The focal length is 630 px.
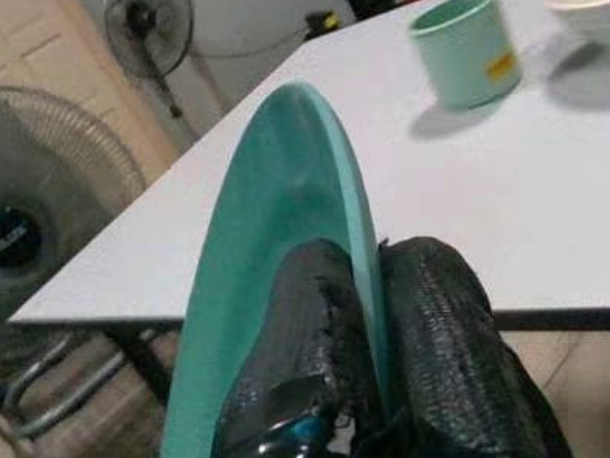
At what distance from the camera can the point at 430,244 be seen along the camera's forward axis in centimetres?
9.0

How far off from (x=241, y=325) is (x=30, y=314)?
0.551 m

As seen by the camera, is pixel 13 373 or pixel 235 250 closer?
pixel 235 250

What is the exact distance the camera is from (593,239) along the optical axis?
318 millimetres

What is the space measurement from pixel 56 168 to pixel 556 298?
35.29 inches

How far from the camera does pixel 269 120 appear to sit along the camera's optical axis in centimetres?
18.5

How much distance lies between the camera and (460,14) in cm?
52.4

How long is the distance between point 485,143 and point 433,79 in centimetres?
8.3

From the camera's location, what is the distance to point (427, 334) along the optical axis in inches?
2.74

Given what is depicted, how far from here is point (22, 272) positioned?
1.000 metres

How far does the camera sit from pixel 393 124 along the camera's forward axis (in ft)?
1.861

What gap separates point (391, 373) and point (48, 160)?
3.406 feet

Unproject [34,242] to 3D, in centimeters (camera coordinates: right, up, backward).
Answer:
(-42.3, -2.2, -99.8)

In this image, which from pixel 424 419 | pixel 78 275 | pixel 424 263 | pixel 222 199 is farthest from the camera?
pixel 78 275

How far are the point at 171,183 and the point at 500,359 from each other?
0.720m

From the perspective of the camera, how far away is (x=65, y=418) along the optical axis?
1.037 meters

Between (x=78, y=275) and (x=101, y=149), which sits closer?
(x=78, y=275)

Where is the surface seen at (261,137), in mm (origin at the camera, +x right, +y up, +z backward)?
(-13, 28, -194)

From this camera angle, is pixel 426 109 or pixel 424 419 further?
pixel 426 109

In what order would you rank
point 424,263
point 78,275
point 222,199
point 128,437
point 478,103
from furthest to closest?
point 128,437 → point 78,275 → point 478,103 → point 222,199 → point 424,263

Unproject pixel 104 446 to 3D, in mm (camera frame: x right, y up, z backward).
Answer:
(-307, -334, -981)

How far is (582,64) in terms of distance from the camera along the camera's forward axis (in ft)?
1.545

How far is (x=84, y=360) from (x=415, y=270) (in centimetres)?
115.7
